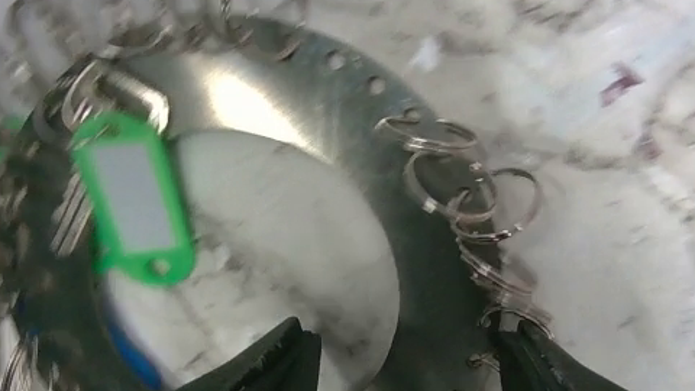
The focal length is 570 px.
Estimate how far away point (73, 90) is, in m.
0.142
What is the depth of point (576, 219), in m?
0.142
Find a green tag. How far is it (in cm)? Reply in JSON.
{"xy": [116, 148], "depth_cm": 14.1}
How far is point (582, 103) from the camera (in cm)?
13.4
